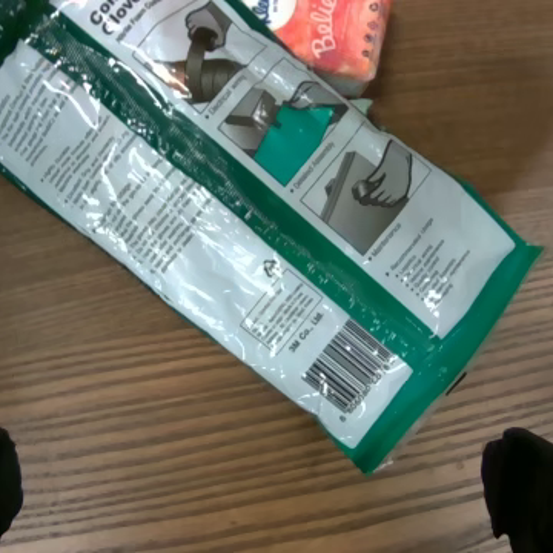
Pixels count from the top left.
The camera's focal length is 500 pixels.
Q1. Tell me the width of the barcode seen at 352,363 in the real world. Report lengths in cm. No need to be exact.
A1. Around 4 cm across.

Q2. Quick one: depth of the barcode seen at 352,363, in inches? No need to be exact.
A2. Its depth is about 9 in.

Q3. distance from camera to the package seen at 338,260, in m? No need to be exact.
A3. Roughly 0.22 m.

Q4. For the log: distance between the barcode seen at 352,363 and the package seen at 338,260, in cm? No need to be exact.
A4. Looks like 5 cm.

